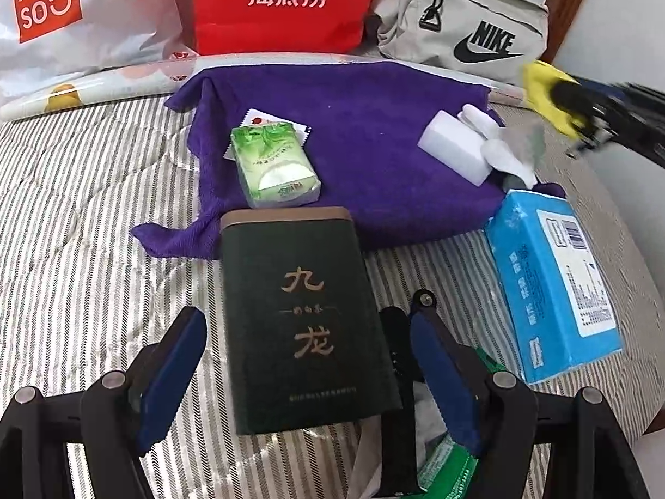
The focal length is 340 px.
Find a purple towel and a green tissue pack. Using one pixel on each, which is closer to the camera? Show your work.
Purple towel: at (367, 115), depth ~ 35.3 cm
Green tissue pack: at (276, 174), depth ~ 24.4 cm
Compare the depths: 24.4 < 35.3
Closer: green tissue pack
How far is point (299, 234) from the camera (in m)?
0.182
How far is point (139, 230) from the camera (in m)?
0.204
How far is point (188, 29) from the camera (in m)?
0.366
